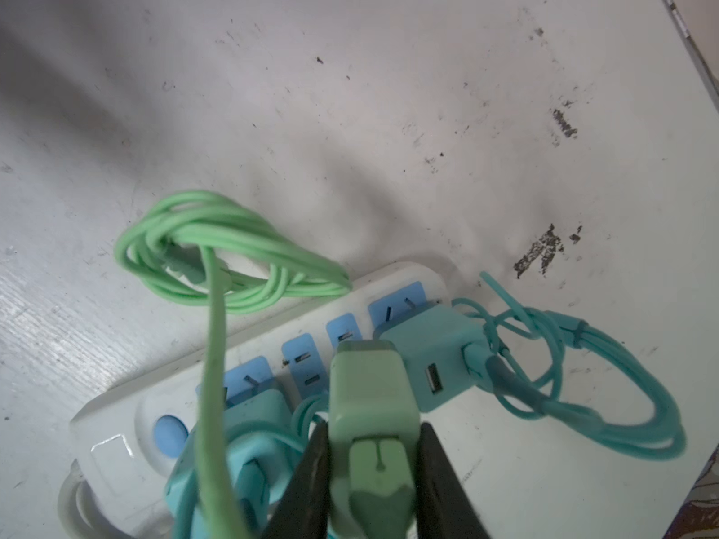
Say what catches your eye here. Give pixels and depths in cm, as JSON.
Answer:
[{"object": "green plug", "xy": [371, 397], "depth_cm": 8.4}]

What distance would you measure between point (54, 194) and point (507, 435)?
0.308m

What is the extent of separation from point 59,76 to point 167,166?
56 mm

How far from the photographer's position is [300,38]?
0.564 ft

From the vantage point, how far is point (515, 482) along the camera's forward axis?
22.9 cm

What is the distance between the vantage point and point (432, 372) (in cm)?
12.2

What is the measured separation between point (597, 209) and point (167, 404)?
309 millimetres

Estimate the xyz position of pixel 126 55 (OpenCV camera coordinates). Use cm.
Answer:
(-11.5, -9.9, 15.4)

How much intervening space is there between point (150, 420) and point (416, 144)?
19.9 centimetres

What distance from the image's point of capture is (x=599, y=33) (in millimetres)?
221

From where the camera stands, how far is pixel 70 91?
0.491ft

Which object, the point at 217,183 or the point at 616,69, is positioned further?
the point at 616,69

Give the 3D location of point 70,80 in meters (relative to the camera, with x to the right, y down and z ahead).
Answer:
(-0.138, -0.084, 0.150)

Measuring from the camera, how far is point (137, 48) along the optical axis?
0.508 feet

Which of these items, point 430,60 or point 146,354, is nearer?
point 146,354

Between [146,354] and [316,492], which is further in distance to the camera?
[146,354]

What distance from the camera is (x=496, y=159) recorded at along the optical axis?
0.207m

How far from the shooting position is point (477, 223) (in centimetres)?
20.6
